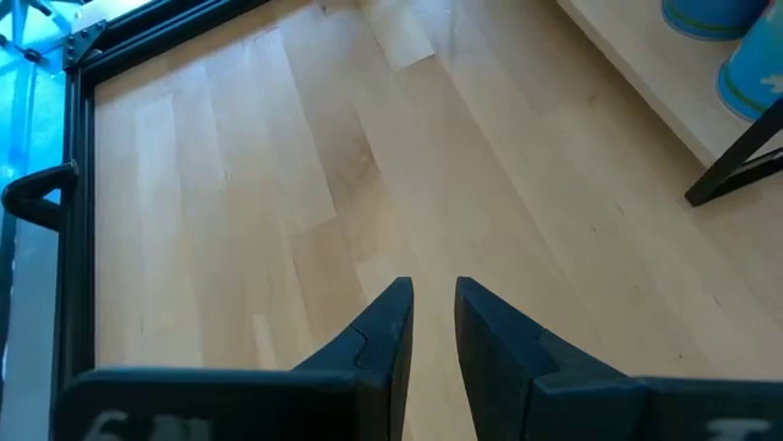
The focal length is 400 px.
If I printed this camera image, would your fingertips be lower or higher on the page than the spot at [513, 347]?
Higher.
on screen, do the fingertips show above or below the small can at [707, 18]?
Below.
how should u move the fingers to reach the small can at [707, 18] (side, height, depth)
0.197 m to the right, 0.095 m up and 0.196 m forward.
